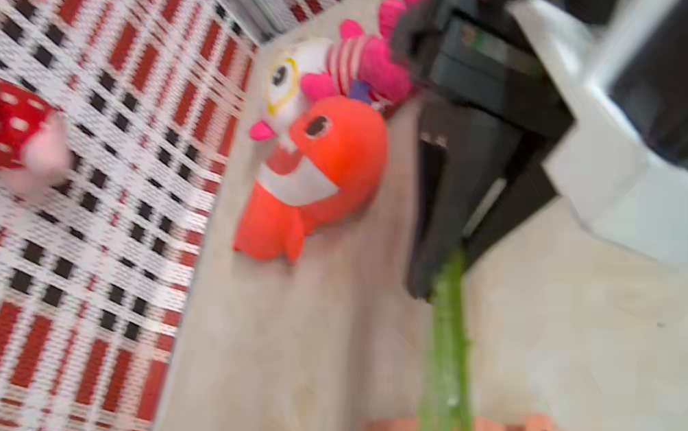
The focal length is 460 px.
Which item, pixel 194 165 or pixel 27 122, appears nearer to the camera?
pixel 27 122

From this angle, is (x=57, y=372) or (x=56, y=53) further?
(x=56, y=53)

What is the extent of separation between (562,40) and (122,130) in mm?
554

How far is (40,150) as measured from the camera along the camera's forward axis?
370 mm

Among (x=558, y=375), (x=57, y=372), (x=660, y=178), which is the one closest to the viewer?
(x=660, y=178)

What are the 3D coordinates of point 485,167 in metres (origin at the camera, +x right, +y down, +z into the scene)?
(0.052, -0.015, 0.179)

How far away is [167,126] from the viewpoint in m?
0.64

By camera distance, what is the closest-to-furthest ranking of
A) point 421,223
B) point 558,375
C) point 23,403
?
point 421,223 → point 558,375 → point 23,403

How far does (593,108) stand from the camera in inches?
4.34

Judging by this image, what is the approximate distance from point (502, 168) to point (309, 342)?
0.29 metres

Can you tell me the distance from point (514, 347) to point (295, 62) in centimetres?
33.8

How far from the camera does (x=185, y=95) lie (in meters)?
0.67

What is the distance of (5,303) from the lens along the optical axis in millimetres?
420

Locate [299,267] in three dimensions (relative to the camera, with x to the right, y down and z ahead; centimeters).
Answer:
(-4.7, 5.2, 47.7)

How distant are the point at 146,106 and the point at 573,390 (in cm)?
56.9

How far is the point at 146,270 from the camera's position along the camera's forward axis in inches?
22.38

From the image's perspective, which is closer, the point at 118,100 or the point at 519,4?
the point at 519,4

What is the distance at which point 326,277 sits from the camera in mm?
449

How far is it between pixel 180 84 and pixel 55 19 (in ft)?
0.56

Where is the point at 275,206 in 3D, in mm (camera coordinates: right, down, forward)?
(-64, -6, 432)

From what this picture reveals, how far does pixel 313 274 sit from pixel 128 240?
0.830 ft

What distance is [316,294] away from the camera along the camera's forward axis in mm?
446

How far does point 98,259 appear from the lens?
0.51 m
